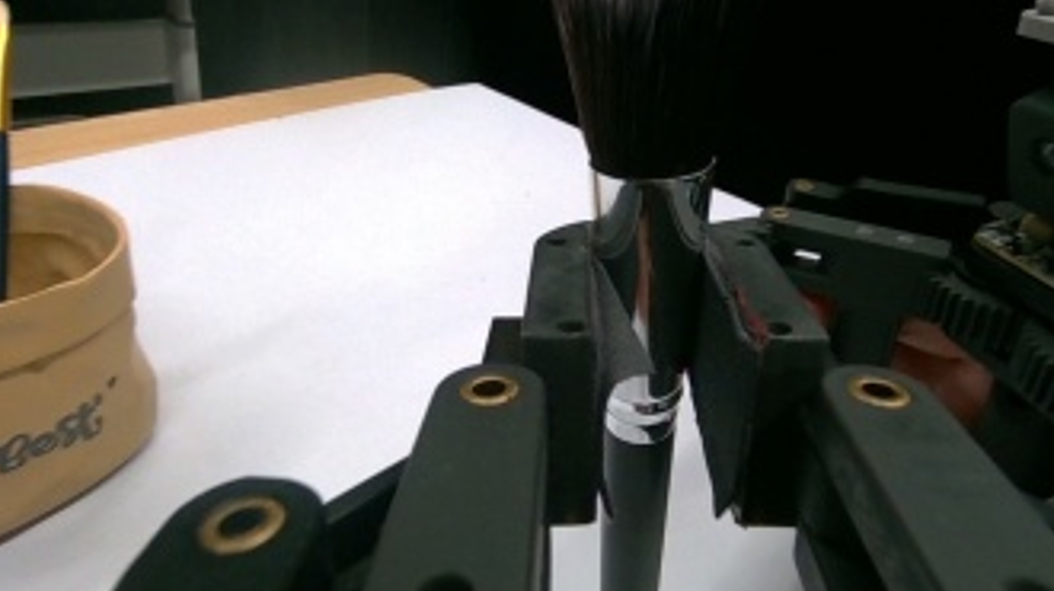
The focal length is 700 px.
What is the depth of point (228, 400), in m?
0.26
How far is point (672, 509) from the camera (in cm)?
25.0
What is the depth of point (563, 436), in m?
0.08
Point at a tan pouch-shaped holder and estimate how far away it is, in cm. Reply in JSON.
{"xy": [27, 378], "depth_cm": 17.8}
